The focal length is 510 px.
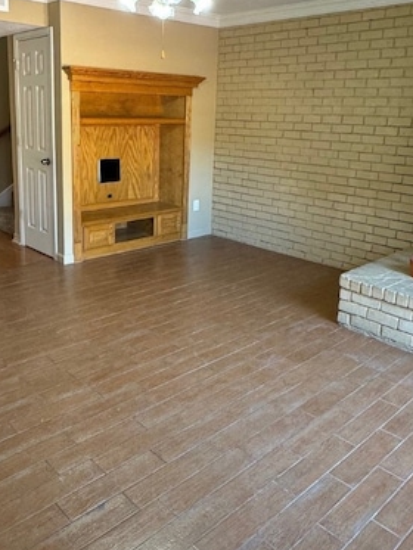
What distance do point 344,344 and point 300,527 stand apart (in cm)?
160

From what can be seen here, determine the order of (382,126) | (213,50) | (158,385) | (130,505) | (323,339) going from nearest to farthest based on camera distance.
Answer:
1. (130,505)
2. (158,385)
3. (323,339)
4. (382,126)
5. (213,50)

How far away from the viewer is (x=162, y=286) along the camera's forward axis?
14.2ft

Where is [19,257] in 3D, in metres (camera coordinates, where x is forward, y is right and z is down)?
(4.94, -1.88, -0.21)

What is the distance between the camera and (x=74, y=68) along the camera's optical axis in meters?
4.22

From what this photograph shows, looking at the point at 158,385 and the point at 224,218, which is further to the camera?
the point at 224,218

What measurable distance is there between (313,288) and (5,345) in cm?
254

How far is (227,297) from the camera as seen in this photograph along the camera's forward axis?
164 inches

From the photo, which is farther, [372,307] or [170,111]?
[170,111]

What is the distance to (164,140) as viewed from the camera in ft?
18.6

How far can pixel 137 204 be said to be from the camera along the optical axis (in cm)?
570

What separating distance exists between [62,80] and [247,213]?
2451 millimetres

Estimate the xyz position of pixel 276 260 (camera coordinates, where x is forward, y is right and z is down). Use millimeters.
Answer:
(5216, 680, -199)

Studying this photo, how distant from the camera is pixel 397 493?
225 cm

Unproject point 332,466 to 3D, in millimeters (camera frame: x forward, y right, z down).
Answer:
(2373, 526, 794)

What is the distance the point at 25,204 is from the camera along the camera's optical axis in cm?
516

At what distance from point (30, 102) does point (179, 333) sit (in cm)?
287

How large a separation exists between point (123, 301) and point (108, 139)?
2.11m

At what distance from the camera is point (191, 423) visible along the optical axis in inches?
101

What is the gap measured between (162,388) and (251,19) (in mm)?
3994

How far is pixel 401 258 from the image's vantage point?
4.12m

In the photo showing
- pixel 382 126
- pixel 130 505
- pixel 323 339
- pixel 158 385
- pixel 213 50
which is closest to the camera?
pixel 130 505

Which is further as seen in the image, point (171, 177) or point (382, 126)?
point (171, 177)
